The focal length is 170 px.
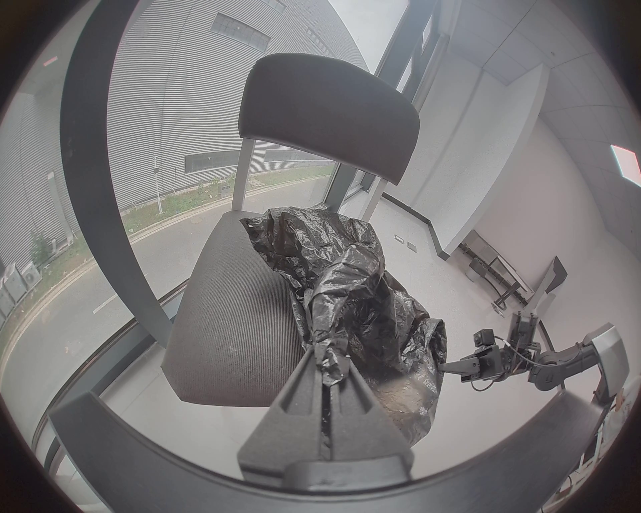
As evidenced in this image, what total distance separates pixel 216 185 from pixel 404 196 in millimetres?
2648

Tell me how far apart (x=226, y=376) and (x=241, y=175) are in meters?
0.37

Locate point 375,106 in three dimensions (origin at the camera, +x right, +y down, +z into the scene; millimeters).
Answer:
(110, -307, 277)

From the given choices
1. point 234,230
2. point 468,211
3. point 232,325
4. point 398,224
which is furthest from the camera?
point 398,224

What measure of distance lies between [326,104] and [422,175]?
2551 millimetres

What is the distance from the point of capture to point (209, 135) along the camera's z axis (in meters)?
0.38

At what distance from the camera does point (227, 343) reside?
17.5cm

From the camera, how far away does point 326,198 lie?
1365 millimetres

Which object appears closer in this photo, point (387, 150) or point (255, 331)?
point (255, 331)

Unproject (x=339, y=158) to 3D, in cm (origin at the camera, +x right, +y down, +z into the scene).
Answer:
(3.9, -21.7, 35.2)

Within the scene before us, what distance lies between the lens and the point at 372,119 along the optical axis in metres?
0.29

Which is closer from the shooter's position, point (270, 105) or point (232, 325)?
point (232, 325)

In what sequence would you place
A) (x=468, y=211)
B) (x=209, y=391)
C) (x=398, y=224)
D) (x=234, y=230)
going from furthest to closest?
(x=398, y=224) > (x=468, y=211) > (x=234, y=230) > (x=209, y=391)

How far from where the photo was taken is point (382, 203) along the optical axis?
239.9 cm

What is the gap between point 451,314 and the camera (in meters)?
1.06

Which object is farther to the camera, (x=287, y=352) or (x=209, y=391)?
(x=287, y=352)

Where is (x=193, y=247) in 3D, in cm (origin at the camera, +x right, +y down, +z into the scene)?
(-45.8, -3.3, 53.2)

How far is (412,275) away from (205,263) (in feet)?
4.47

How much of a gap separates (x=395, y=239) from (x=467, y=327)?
1017 mm

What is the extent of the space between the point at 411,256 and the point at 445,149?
1726 mm

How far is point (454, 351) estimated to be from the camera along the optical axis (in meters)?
0.80

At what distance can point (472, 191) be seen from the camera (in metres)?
1.47

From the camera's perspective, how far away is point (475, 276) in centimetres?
159.1
